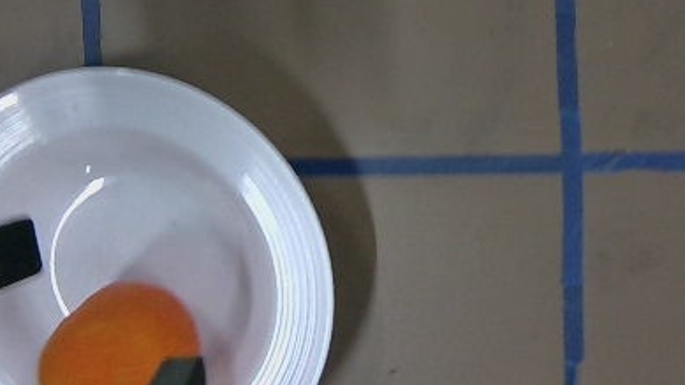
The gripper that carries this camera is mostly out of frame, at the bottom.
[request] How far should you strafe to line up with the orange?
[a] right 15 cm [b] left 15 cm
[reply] b
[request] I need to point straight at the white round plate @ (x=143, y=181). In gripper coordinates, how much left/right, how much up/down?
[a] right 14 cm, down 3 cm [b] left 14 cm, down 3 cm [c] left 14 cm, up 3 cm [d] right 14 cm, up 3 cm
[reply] b
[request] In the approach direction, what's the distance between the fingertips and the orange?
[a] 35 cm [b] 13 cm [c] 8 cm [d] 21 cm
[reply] d
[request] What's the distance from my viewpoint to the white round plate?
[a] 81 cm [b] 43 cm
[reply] b
